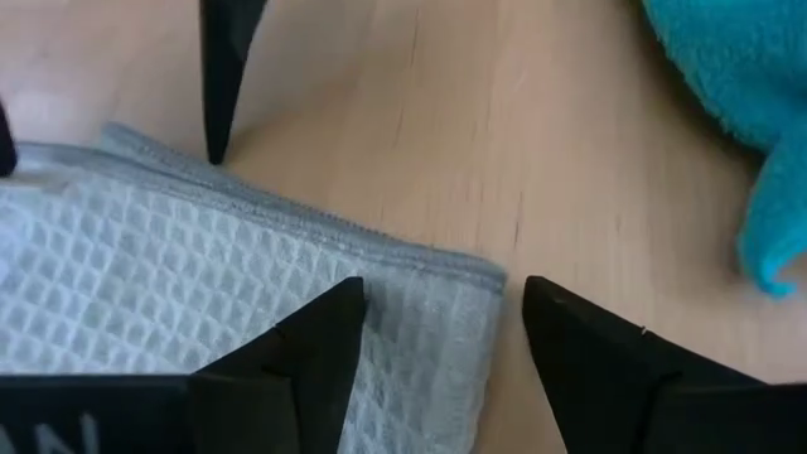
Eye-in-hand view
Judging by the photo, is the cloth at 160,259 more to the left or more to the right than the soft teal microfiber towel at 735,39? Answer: left
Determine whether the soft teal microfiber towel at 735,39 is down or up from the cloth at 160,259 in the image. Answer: up
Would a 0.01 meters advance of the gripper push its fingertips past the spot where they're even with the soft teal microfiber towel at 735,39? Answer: No.
